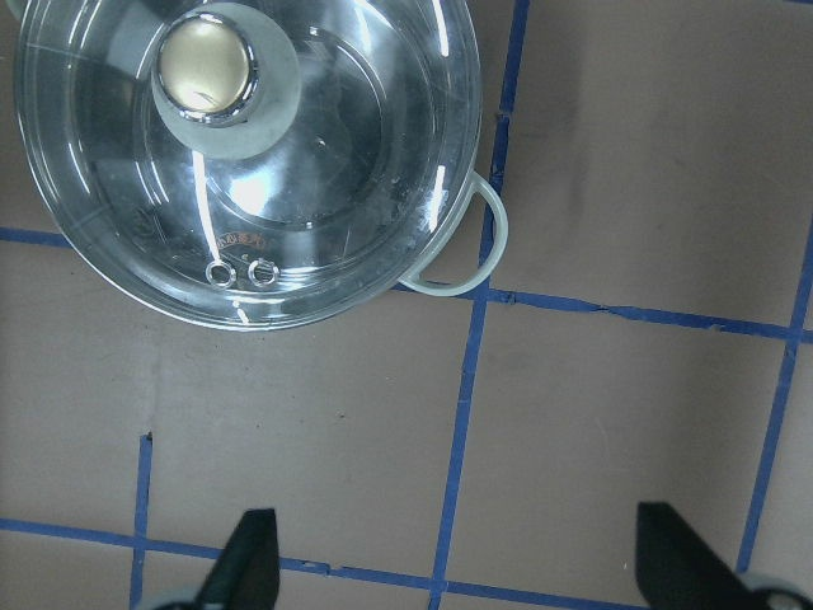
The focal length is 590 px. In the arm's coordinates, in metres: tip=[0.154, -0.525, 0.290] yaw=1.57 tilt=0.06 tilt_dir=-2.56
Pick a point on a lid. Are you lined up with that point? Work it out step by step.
Lid: at (258, 206)
Where the gripper would land: (438, 355)
Gap right in the image ≈ -0.116 m
Gap up in the image ≈ 0.110 m
Image right, in the arm's axes = (cos(yaw), sin(yaw)) = (cos(1.57), sin(1.57)) = (0.001, 1.000)
Image up, in the arm's axes = (-sin(yaw), cos(yaw)) = (-1.000, 0.001)
Move = gap right × image right + gap up × image up = -0.116 × (0.001, 1.000) + 0.110 × (-1.000, 0.001) = (-0.110, -0.116) m
Target = tip + move = (0.154, -0.525) + (-0.110, -0.116) = (0.044, -0.641) m
Distance to move = √((-0.110)² + (-0.116)²) = 0.160 m
Lined up (within 0.02 m)? 0.160 ≥ 0.02, so no
